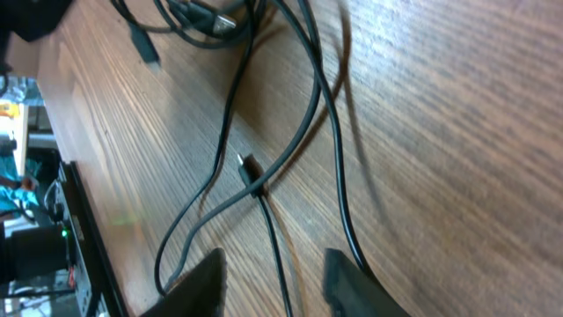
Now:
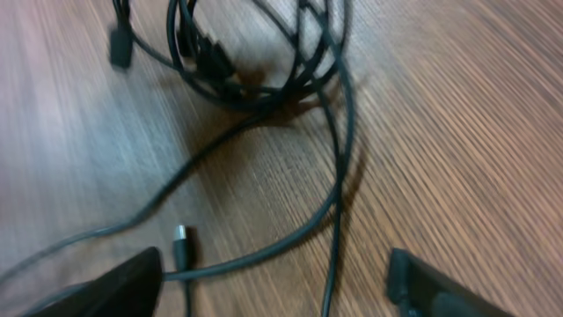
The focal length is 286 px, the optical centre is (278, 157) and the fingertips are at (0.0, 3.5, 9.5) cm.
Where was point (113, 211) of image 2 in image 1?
[203, 173]
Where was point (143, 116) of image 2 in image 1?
[192, 96]
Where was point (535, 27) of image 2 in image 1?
out of view
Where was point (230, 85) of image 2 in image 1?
[222, 26]
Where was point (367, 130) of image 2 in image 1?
out of view
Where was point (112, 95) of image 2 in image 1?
[171, 95]
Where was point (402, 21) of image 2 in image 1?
out of view
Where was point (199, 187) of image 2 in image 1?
[240, 121]
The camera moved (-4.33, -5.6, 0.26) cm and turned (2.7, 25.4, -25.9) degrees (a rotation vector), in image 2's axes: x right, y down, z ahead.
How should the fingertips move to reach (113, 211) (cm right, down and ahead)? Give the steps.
Same point in image 1: (203, 173)
Lens distortion: small
Corrected for the turn = (203, 173) rotated by (-2.7, -25.4, 25.9) degrees = (40, 115)
Parallax in y = 115 - 211 = -96 px
Pixels from centre = 115 - 157 = -42 px
Depth = (focal length * move down - pixels from centre * move ahead) / parallax = (286 * (-5.6) - (-42) * 0.26) / (-96) = (-1601.6 - (-10.92)) / (-96) = -1590.68 / (-96) = 16.6 cm
Right of the camera = (x - centre x) * depth / focal length = (113 - 278) * 16.6 / 286 = -9.6 cm
Down from the camera = (y - centre y) * depth / focal length = (211 - 157) * 16.6 / 286 = 3.1 cm
From the fingertips = (right, down, depth) - fingertips = (-9.6, 3.1, 16.6) - (0.0, 3.5, 9.5) = (-9.6, -0.4, 7.1) cm
Would the fingertips close on that exact spot? no
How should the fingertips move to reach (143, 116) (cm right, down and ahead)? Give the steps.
Same point in image 1: (192, 96)
Lens distortion: small
Corrected for the turn = (192, 96) rotated by (-2.7, -25.4, 25.9) degrees = (74, 25)
Parallax in y = 25 - 116 = -91 px
Pixels from centre = 25 - 157 = -132 px
Depth = (focal length * move down - pixels from centre * move ahead) / parallax = (286 * (-5.6) - (-132) * 0.26) / (-91) = (-1601.6 - (-34.32)) / (-91) = -1567.28 / (-91) = 17.2 cm
Right of the camera = (x - centre x) * depth / focal length = (143 - 278) * 17.2 / 286 = -8.1 cm
Down from the camera = (y - centre y) * depth / focal length = (116 - 157) * 17.2 / 286 = -2.5 cm
From the fingertips = (right, down, depth) - fingertips = (-8.1, -2.5, 17.2) - (0.0, 3.5, 9.5) = (-8.1, -6.0, 7.7) cm
Would the fingertips close on that exact spot? no
